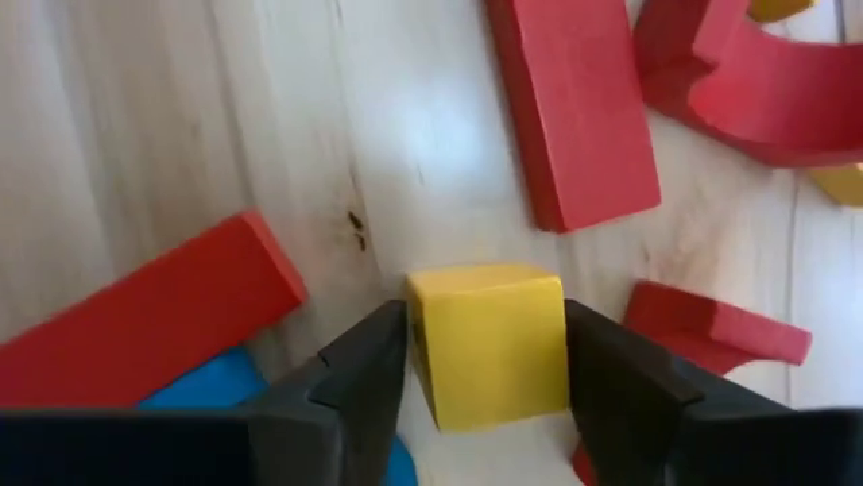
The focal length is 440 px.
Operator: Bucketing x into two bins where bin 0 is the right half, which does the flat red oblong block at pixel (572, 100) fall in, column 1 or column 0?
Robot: Column 0
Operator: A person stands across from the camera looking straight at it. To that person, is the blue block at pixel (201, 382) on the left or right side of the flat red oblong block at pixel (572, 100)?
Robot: Right
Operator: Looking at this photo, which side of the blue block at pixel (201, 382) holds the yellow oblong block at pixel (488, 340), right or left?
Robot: Right
